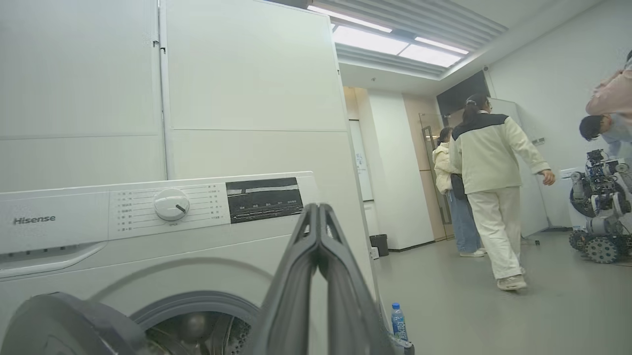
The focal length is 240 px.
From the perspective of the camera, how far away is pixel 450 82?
3815 millimetres

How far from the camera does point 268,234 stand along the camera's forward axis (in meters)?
0.462

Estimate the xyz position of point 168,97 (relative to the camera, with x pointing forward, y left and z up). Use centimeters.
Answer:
(69.0, 42.0, 21.0)

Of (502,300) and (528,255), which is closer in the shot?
(502,300)

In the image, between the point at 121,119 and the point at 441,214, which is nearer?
the point at 121,119

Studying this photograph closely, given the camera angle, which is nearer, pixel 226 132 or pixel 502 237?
pixel 226 132

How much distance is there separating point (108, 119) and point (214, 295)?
54.2 centimetres

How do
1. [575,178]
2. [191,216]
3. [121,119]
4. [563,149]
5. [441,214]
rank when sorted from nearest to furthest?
[191,216], [121,119], [575,178], [563,149], [441,214]

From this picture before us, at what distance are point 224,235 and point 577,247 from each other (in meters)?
3.222

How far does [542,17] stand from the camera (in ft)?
8.976

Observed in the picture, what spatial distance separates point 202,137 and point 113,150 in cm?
21.8

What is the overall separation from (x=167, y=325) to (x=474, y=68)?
4523 mm

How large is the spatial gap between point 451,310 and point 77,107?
79.33 inches

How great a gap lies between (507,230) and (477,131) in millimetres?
765

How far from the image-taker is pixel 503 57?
133.60 inches

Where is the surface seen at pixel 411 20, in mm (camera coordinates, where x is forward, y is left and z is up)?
(2699, -1085, 1695)

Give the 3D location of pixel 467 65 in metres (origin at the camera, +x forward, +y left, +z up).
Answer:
(3.488, -2.224, 1.538)

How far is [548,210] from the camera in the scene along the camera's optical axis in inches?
126.11

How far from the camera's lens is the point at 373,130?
363.2cm

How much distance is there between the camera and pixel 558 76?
2886 mm

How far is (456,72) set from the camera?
359.7 cm

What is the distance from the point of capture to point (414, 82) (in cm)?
369.1

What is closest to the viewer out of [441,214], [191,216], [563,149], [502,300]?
[191,216]
